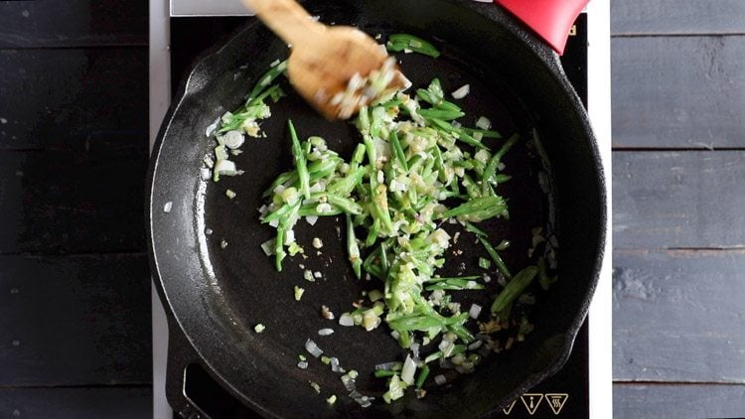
(1) Is distance camera to point (544,97) smaller than 100 cm?
Options: No | Yes
Solution: Yes
(2) Quick one: depth of the green bean piece at (300,162)?
Options: 69.4 cm | 138.9 cm
Solution: 69.4 cm
(3) Give the depth of point (680,150) relative to the camera.
Options: 76.4 cm | 362.5 cm | 166.4 cm
Solution: 76.4 cm
(4) Estimate the real-world distance between point (544,97) and the green bean piece at (300,162).
Options: 27.6 cm | 15.6 cm
Solution: 15.6 cm
(5) How far off is point (601,55) from whoever took this picture?
Options: 132.8 cm | 68.2 cm
Solution: 68.2 cm
